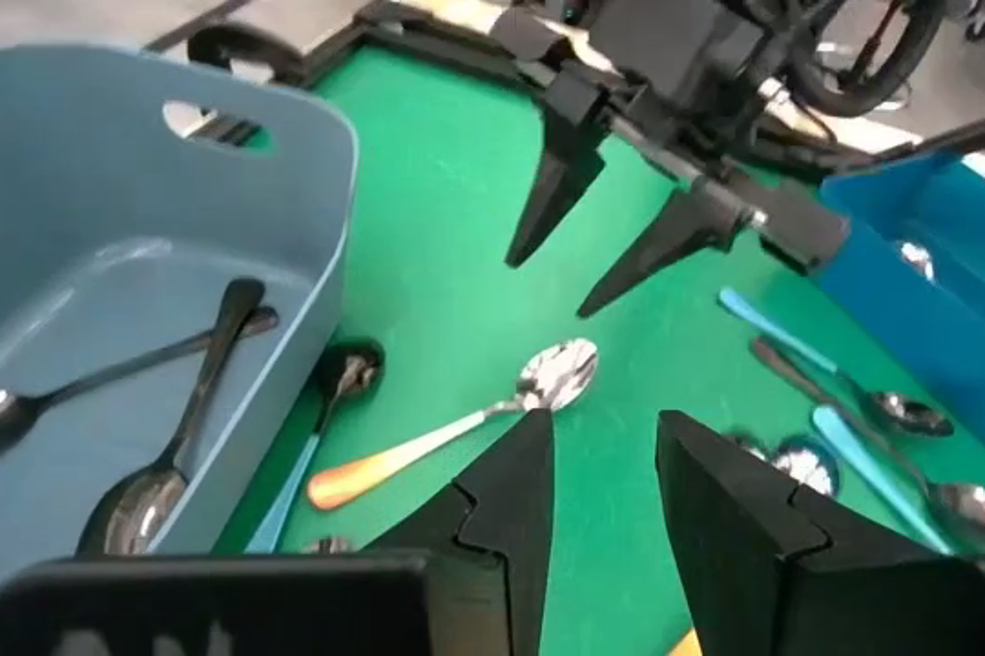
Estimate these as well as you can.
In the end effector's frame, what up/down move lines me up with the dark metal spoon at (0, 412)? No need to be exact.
The up/down move of the end effector in its own frame that lines it up with the dark metal spoon at (0, 412) is 7 cm down.
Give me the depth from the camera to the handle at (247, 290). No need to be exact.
34 cm from the camera.
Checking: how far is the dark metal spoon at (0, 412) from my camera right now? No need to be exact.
The camera is 26 cm from the dark metal spoon at (0, 412).
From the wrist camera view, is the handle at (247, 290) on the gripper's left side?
Yep.
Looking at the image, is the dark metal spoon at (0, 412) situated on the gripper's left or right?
Left, I think.
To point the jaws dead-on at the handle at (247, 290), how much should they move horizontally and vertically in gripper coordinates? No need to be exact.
To line the gripper up with the handle at (247, 290) in its own frame, it should move 19 cm left and 4 cm down.
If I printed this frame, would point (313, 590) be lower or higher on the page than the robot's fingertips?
Point (313, 590) is lower in the frame.
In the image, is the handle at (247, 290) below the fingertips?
Nope.
